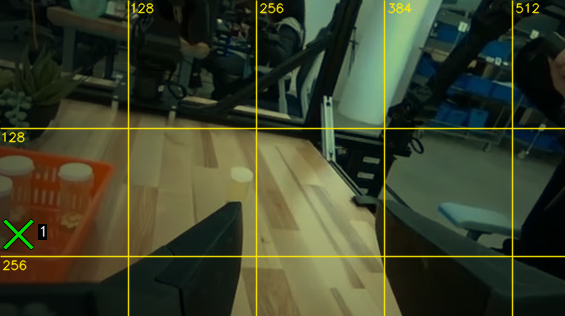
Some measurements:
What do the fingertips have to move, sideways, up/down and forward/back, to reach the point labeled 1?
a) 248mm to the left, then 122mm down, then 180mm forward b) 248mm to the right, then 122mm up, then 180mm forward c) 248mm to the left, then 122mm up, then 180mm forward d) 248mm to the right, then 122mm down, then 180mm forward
a
